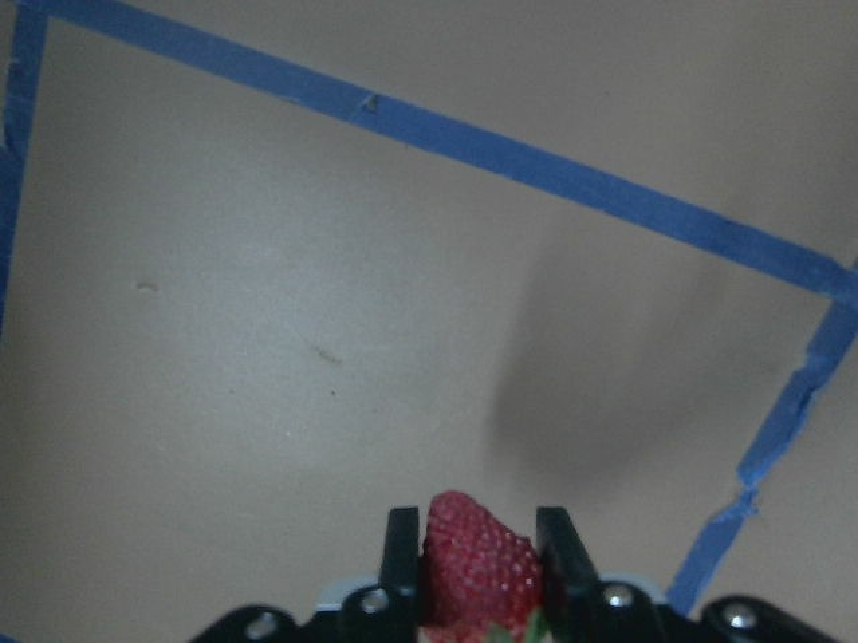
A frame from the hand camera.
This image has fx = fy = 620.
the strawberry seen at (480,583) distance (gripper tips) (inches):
1.1
